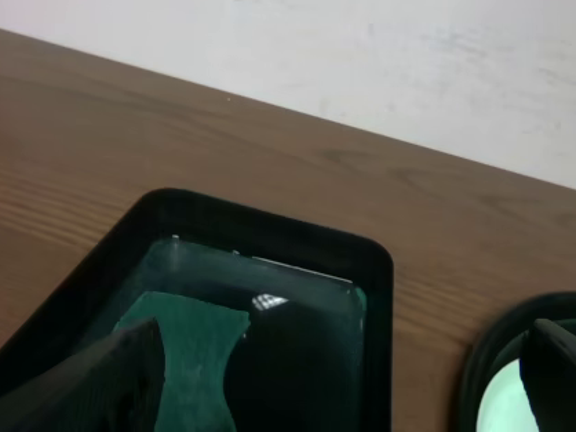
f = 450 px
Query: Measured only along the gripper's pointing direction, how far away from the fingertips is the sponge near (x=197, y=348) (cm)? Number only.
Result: 10.7
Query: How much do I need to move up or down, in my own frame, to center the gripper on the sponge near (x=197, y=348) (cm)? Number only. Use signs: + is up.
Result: -11.4
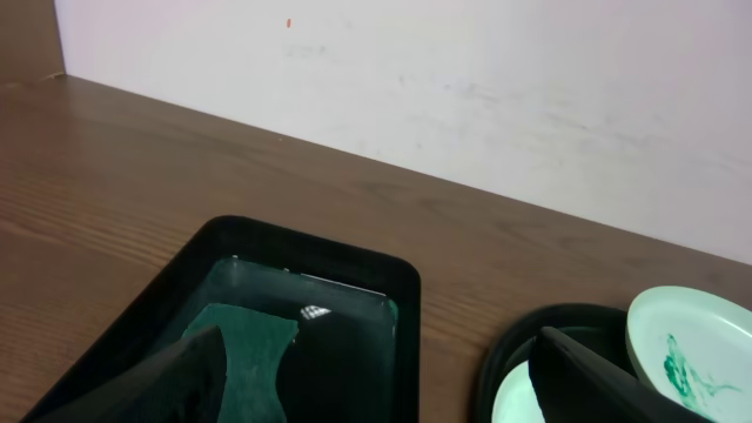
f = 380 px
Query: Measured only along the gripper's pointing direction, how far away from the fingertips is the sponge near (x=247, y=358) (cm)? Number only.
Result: 10.1
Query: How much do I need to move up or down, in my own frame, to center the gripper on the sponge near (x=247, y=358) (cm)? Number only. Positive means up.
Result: -11.4
